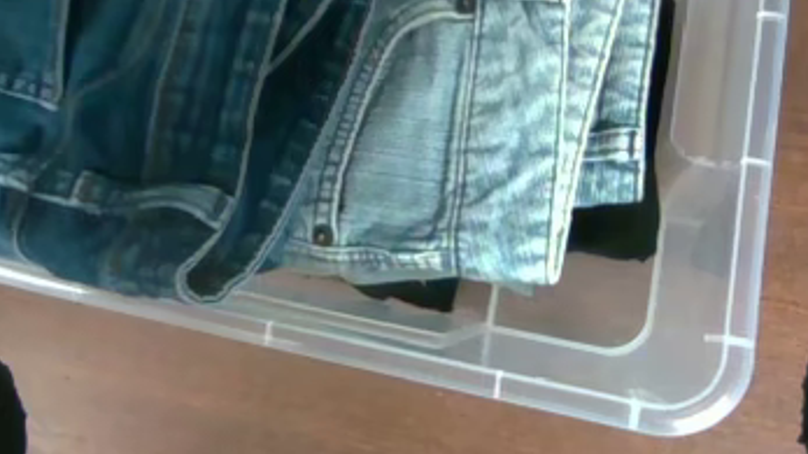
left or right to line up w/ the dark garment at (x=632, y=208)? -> Should be right.
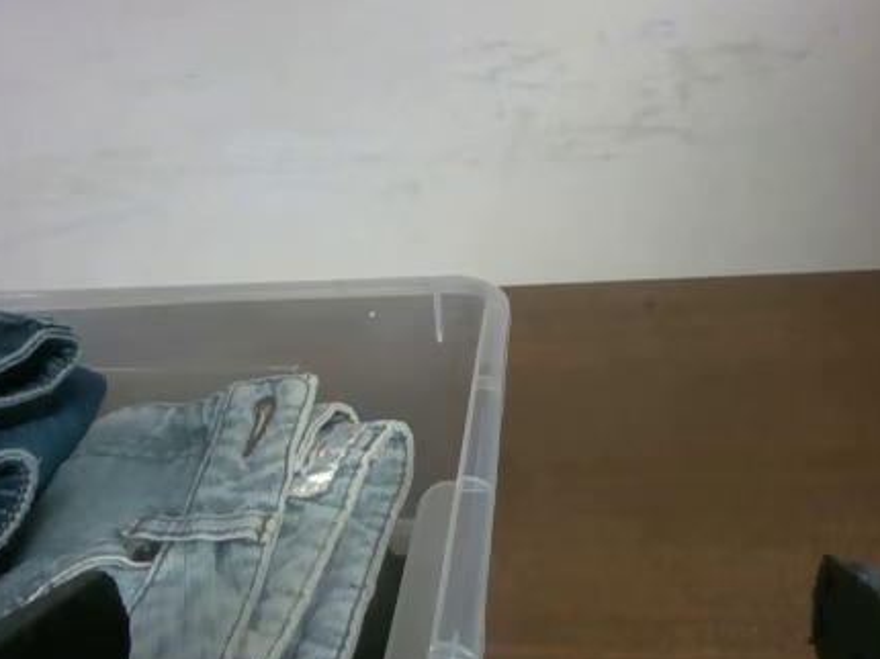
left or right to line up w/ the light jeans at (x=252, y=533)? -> Should be left.
